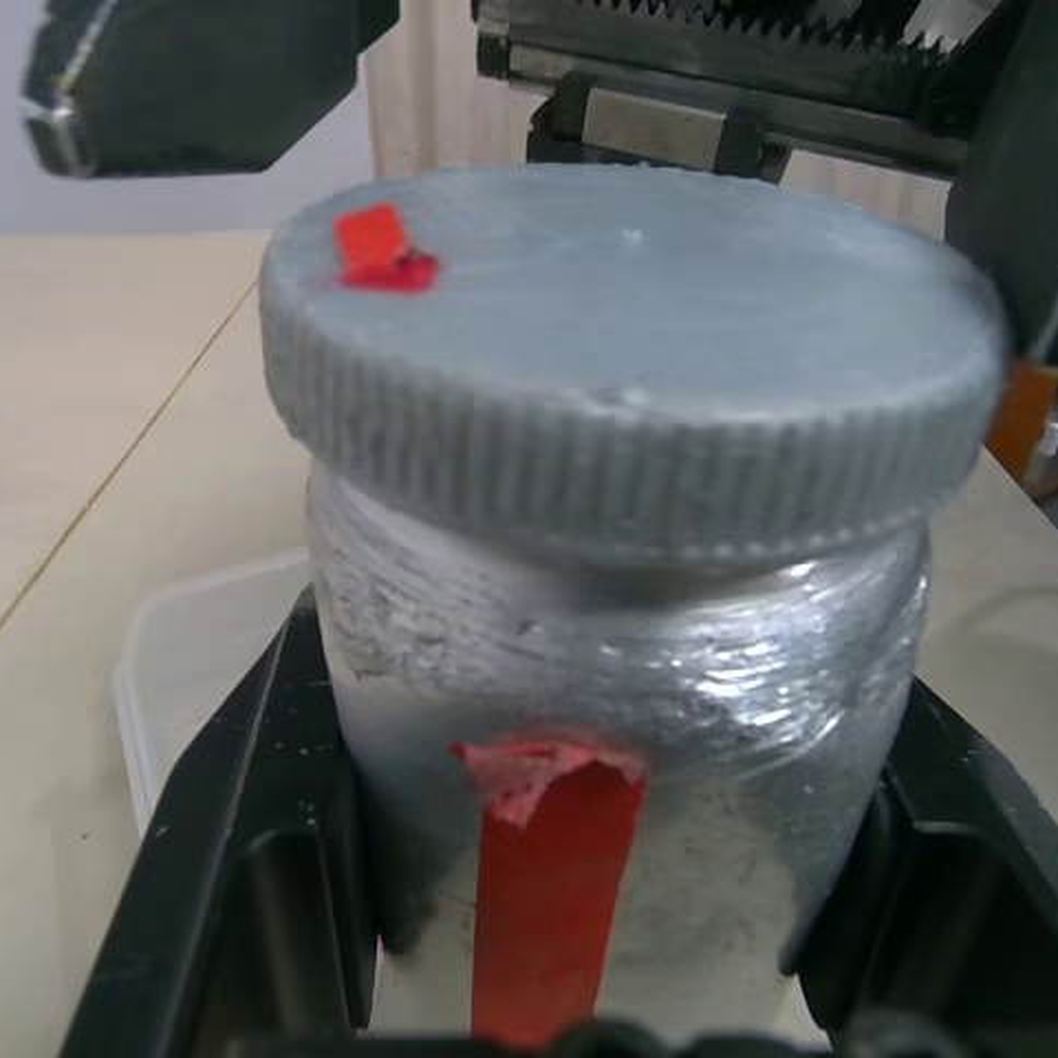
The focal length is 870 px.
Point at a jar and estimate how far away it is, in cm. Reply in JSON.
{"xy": [710, 616], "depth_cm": 5.1}
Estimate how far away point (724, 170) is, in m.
0.09
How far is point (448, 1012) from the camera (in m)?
0.07
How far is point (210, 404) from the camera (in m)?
0.41
